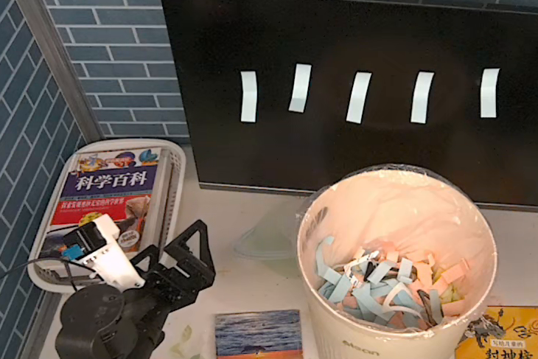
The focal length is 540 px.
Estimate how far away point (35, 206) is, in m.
1.006
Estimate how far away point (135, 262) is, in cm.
69.7
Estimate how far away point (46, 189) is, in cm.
103.9
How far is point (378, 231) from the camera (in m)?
0.871
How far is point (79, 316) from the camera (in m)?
0.500
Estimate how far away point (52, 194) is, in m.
1.026
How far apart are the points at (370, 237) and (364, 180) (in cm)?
13.4
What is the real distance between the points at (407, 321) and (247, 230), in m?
0.404
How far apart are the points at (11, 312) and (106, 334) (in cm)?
55.8
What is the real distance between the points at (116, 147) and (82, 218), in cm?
20.4
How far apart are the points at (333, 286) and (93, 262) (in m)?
0.381
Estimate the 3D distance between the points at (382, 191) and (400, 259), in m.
0.169
